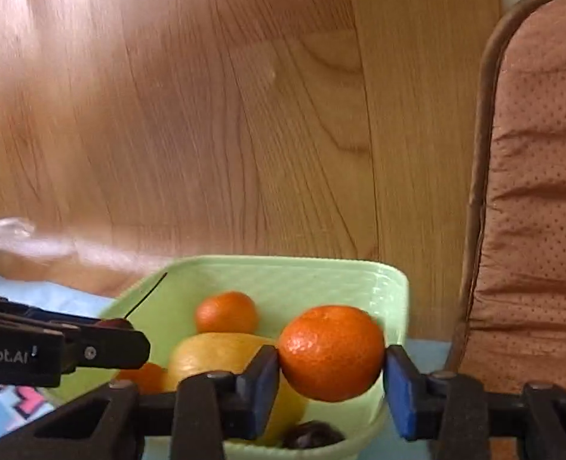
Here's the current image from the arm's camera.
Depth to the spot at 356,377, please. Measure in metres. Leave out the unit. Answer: 0.127
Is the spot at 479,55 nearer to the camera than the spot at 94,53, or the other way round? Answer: spot at 479,55
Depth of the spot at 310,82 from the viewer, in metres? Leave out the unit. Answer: 0.286
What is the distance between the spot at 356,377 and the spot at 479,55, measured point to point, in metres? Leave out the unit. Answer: 0.208
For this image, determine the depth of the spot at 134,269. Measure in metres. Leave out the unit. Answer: 0.414
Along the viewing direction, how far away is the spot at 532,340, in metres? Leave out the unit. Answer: 0.239
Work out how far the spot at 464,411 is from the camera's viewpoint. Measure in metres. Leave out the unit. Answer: 0.074
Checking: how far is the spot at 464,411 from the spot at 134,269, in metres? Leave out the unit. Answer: 0.384
